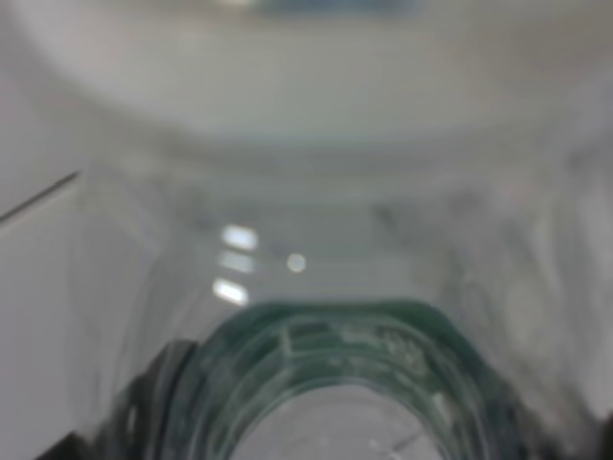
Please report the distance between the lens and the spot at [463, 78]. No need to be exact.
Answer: About 10 inches.
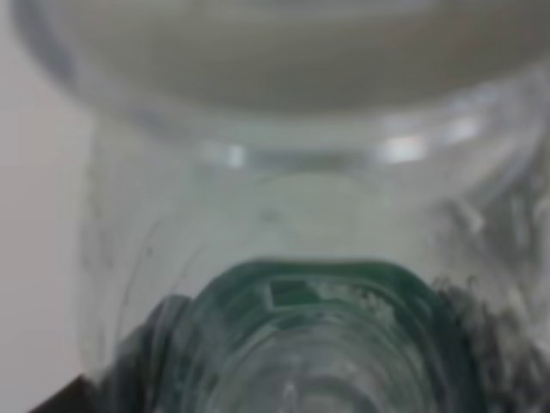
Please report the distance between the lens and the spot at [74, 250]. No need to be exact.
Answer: About 8 inches.
